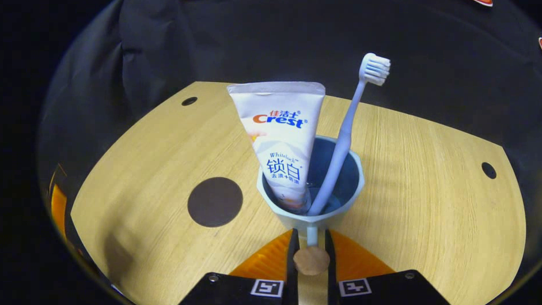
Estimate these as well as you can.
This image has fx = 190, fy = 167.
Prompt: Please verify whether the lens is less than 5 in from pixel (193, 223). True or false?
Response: false

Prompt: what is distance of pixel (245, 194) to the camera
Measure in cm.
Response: 25.5 cm

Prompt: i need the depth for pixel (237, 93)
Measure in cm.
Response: 9.1 cm

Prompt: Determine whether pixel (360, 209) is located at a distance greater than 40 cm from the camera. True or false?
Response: false

